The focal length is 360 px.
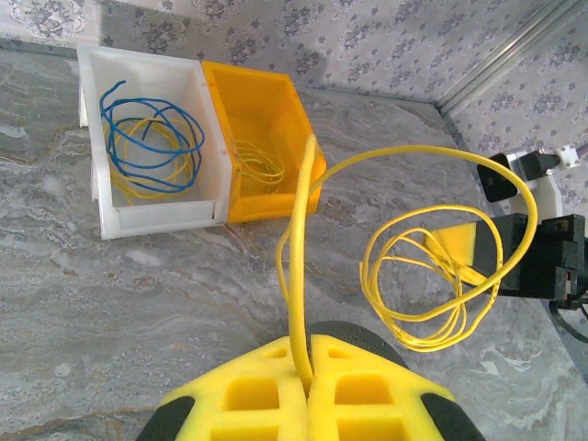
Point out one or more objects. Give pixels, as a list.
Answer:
- wire [298,304]

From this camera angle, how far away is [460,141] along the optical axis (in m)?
0.84

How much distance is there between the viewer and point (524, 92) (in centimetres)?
73.3

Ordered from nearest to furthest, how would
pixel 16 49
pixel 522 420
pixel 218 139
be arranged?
pixel 218 139 → pixel 16 49 → pixel 522 420

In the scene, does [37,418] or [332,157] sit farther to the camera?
[332,157]

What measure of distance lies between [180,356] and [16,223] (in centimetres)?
18.8

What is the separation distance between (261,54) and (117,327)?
1.381ft

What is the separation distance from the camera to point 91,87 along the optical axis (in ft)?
1.06

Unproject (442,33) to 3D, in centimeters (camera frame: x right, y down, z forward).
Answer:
(25.6, -33.3, 63.5)

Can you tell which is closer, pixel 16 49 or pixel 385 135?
pixel 16 49

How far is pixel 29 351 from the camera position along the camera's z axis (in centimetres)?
28.3

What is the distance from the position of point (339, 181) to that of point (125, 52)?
12.64 inches

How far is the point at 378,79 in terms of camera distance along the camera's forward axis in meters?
0.70

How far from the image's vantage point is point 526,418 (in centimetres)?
52.0

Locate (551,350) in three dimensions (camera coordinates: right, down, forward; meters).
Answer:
(0.443, 0.226, 0.623)

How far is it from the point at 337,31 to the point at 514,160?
360 mm

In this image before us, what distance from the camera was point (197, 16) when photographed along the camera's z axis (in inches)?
17.54

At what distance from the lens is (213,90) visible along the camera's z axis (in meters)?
0.39
